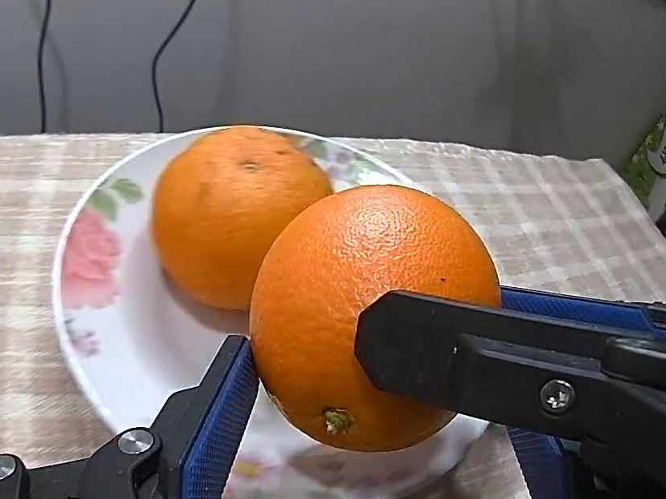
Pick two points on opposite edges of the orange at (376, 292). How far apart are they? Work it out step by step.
Actual span ≈ 6.2 cm
Opposite edges: (315, 439), (419, 192)
Span in pixels = √((419 − 315)² + (439 − 192)²) = 268 px
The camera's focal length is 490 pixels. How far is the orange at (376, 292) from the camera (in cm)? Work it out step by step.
Depth = focal length × actual span ÷ span in pixels = 490 × 6.2 ÷ 268 = 11.3 cm
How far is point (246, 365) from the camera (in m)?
0.107
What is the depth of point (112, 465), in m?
0.066
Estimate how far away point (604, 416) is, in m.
0.059
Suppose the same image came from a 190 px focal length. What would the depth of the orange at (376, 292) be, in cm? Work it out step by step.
Depth = focal length × actual span ÷ span in pixels = 190 × 6.2 ÷ 268 = 4.4 cm
